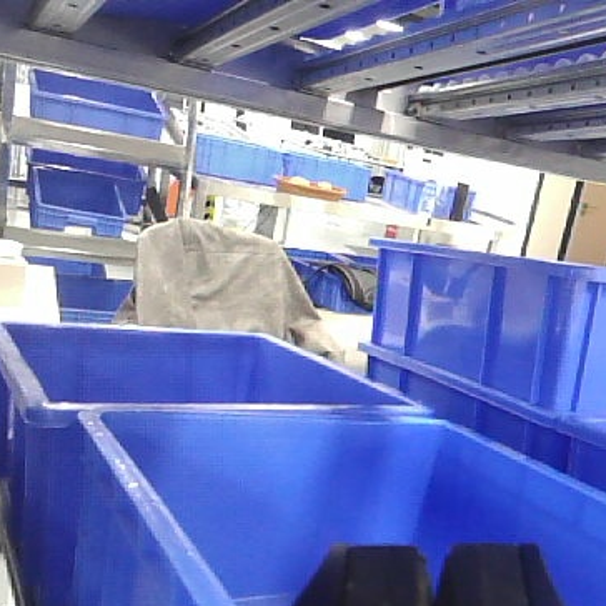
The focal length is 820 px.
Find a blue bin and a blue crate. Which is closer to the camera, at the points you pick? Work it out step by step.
Blue bin: pixel (212, 511), depth ≈ 64.4 cm
Blue crate: pixel (566, 337), depth ≈ 83.4 cm
Depths: 64.4 < 83.4
Closer to the camera: blue bin
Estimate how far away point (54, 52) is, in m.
0.853
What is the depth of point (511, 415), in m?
0.882
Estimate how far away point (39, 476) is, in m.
0.593
